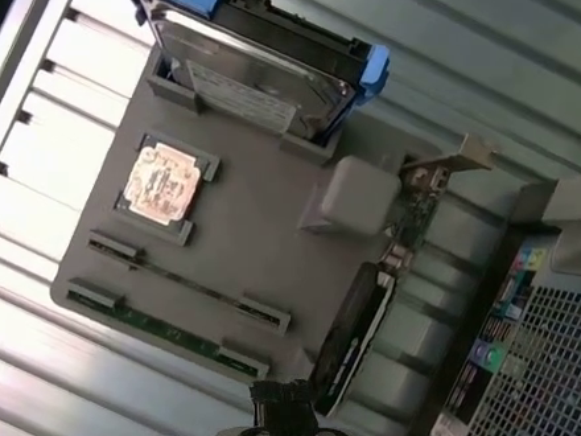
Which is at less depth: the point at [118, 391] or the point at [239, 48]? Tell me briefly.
The point at [239, 48] sits closer.

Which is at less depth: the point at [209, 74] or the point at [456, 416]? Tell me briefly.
The point at [209, 74] sits closer.

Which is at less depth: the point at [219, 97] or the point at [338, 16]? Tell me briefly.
The point at [219, 97] sits closer.

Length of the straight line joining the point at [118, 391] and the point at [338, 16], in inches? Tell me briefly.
Roughly 12.2 inches in a straight line.

